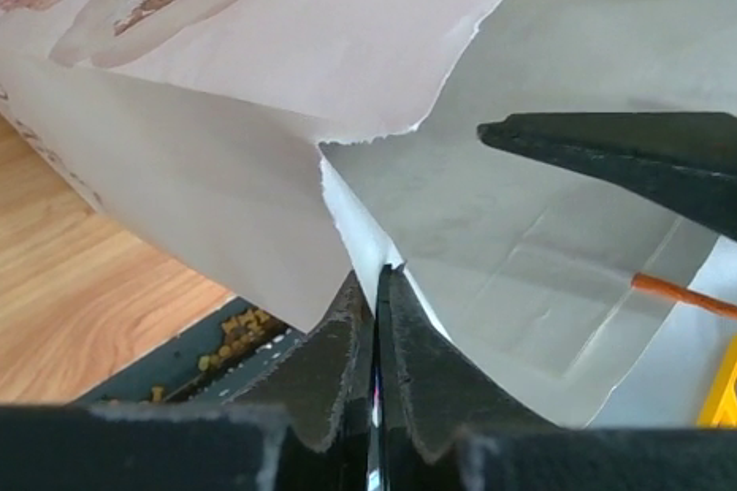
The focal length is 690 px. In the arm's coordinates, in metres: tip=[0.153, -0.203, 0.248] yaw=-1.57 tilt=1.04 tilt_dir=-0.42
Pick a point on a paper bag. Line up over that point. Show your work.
Paper bag: pixel (289, 59)
Spot straight below the gripper: (104, 237)
Error right in the image ~ -0.029 m (measured in the arm's xy plane; from this camera angle, the point appears right of the landing spot)
Error up in the image ~ 0.042 m
Image right, in the arm's axes = (cos(yaw), sin(yaw)) = (cos(-1.57), sin(-1.57)) = (0.001, -1.000)
Image up, in the arm's axes = (-sin(yaw), cos(yaw)) = (1.000, 0.001)
Move = error right * image right + error up * image up = -0.029 * (0.001, -1.000) + 0.042 * (1.000, 0.001) = (0.042, 0.029) m
New position = tip + move = (0.153, -0.203) + (0.042, 0.029) = (0.195, -0.174) m
Distance to move = sqrt(0.042**2 + 0.029**2) = 0.051 m
Lined up before moving (within 0.02 m)? 0.051 >= 0.02, so no
